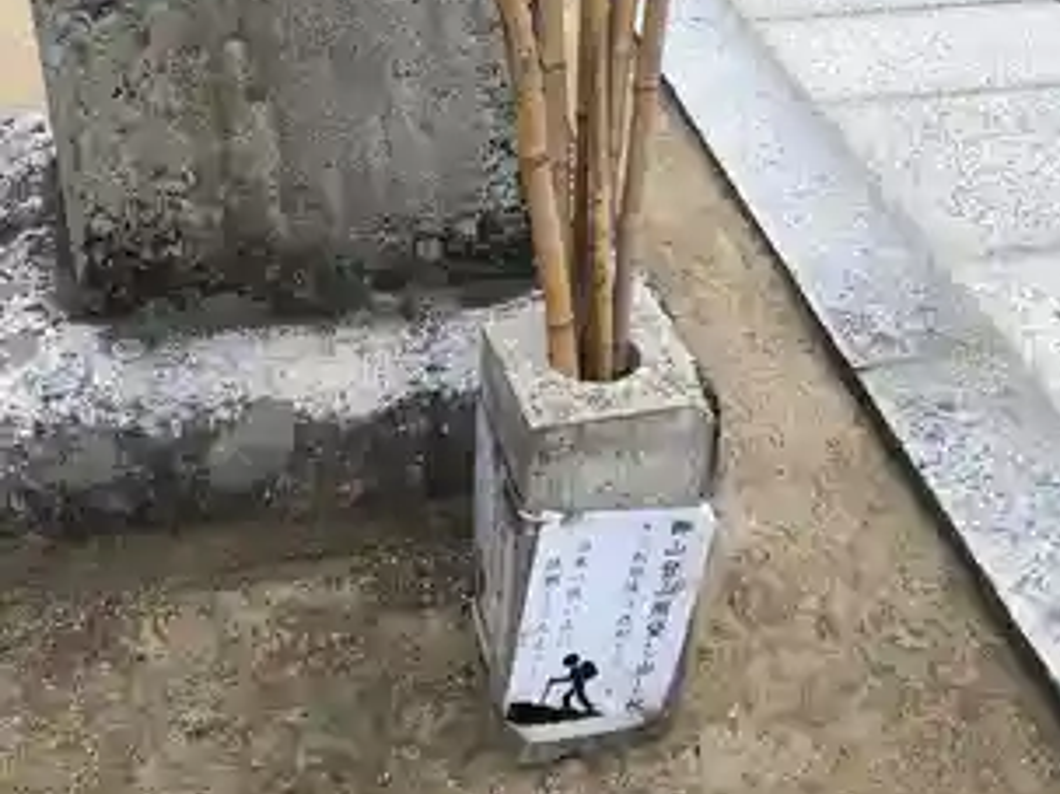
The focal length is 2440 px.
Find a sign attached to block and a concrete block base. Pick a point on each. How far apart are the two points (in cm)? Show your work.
Sign attached to block: pixel (606, 620), depth ≈ 271.0 cm
Concrete block base: pixel (589, 533), depth ≈ 262.5 cm
Offset in the image plane ≈ 10.8 cm
Depth offset = 271.0 − 262.5 = 8.5 cm
Total distance = √(offset in the image plane² + depth offset²) = √(10.8² + 8.5²) = 13.7 cm
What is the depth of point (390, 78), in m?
2.961
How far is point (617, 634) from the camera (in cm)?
273.2
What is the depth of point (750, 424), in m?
3.364
